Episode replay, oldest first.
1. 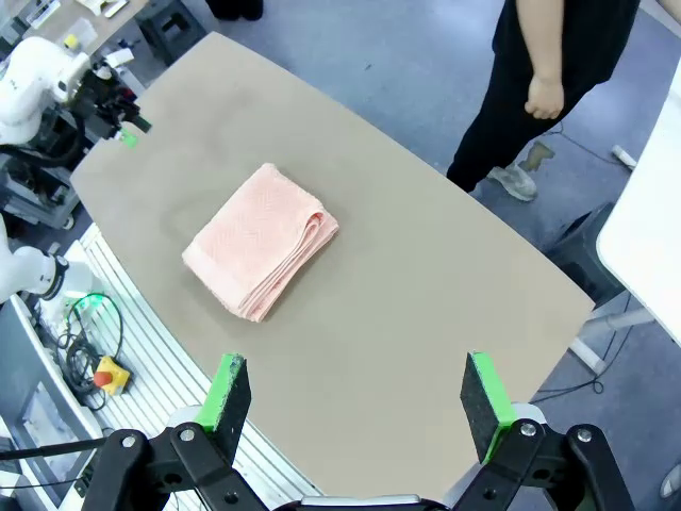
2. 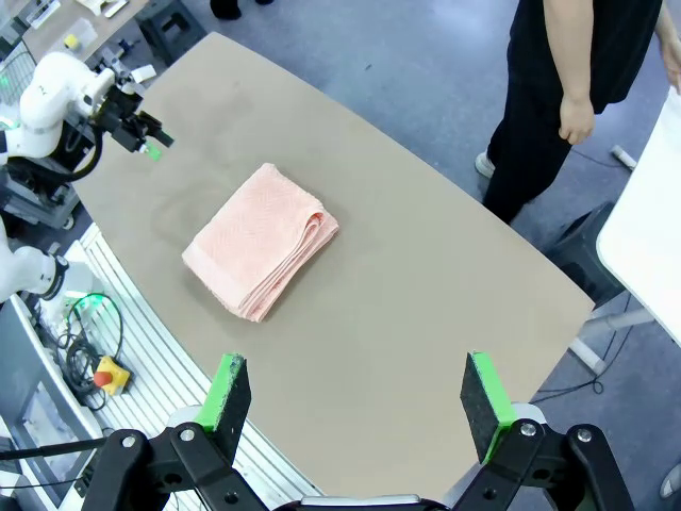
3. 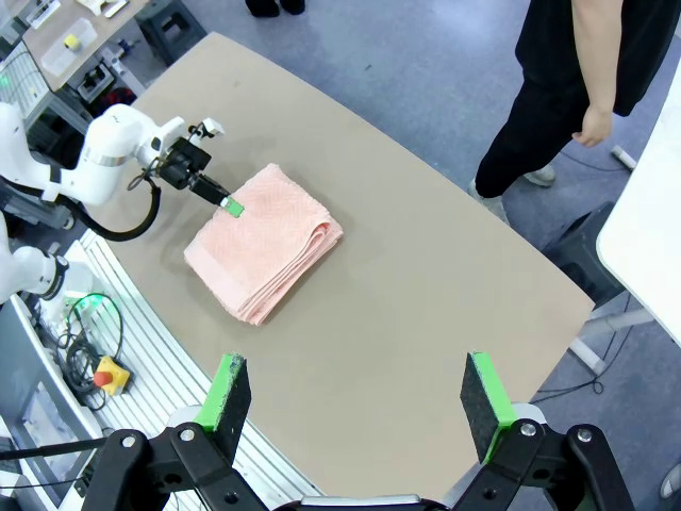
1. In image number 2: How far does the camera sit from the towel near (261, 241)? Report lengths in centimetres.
around 68.9 cm
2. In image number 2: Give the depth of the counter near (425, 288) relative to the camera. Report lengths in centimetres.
around 68.7 cm
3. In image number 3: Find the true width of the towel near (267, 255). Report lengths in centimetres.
around 25.2 cm
